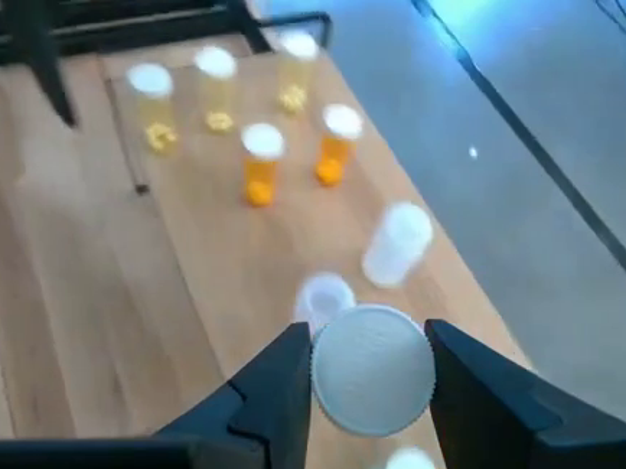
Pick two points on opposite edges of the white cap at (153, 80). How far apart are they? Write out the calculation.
True size ≈ 2.8 cm
Edges: (129, 80), (172, 80)
Size in the image = 172 − 129 = 43 px
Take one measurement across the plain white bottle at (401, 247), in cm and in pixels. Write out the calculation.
True size ≈ 3.5 cm
Edges: (374, 234), (422, 258)
Size in the image = √((422 − 374)² + (258 − 234)²) = 54 px
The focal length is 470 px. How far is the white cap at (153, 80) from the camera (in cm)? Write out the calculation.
Depth = focal length × true size / size in the image = 470 × 2.8 / 43 = 30.6 cm
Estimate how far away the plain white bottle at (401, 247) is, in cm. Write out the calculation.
Depth = focal length × true size / size in the image = 470 × 3.5 / 54 = 30.5 cm
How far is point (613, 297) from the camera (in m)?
1.643
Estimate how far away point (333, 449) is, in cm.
27.7
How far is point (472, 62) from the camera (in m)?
2.155
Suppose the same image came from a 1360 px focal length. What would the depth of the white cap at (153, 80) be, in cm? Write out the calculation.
Depth = focal length × true size / size in the image = 1360 × 2.8 / 43 = 88.6 cm
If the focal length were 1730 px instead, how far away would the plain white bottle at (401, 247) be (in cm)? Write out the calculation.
Depth = focal length × true size / size in the image = 1730 × 3.5 / 54 = 112.1 cm
